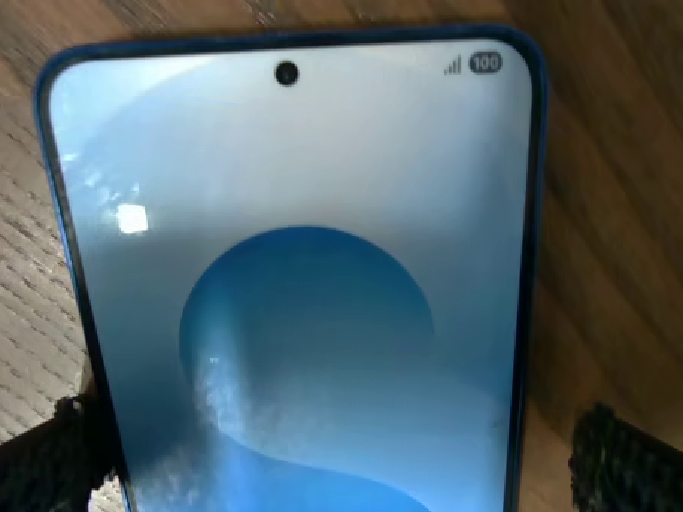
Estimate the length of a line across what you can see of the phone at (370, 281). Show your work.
Actual size ≈ 7.7 cm
Edge pixels: (73, 281), (531, 281)
Size in pixels = 531 − 73 = 458 px
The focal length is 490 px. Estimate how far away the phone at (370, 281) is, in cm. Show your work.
Depth = focal length × actual size ÷ size in pixels = 490 × 7.7 ÷ 458 = 8.2 cm
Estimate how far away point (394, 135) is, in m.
0.074
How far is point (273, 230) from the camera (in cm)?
7.8
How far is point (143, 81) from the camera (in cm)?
7.1
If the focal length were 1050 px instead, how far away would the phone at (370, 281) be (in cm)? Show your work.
Depth = focal length × actual size ÷ size in pixels = 1050 × 7.7 ÷ 458 = 17.7 cm
